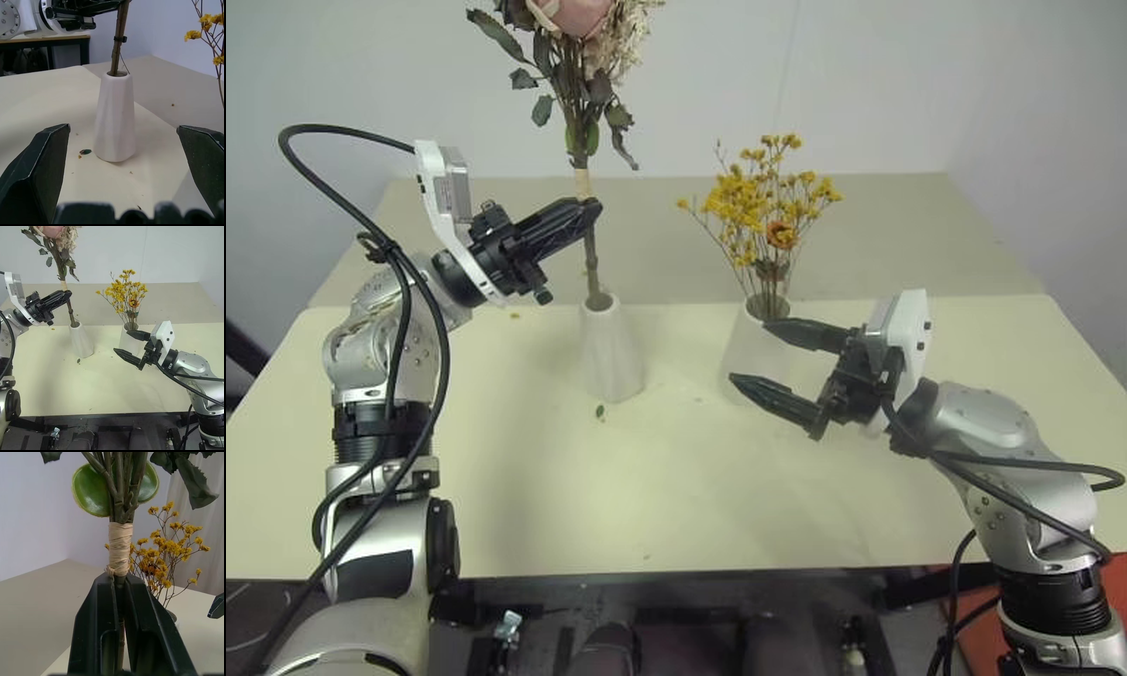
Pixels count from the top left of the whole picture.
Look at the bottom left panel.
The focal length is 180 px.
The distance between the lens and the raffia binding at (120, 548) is 8.7 cm.
